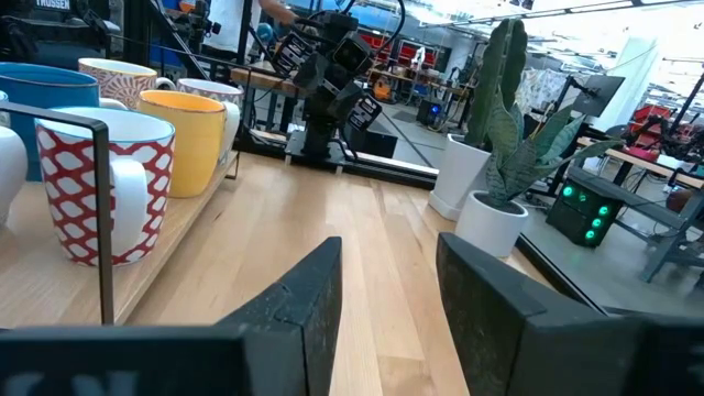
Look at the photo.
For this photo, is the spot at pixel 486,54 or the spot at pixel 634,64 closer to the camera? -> the spot at pixel 486,54
